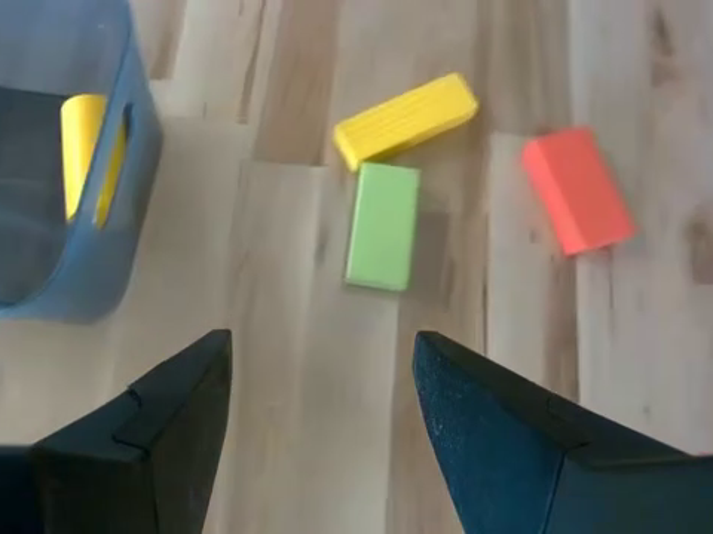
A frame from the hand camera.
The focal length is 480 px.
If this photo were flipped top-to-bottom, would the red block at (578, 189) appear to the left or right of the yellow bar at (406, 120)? Right.
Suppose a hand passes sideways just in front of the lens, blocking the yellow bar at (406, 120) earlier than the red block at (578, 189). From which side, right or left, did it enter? Left.
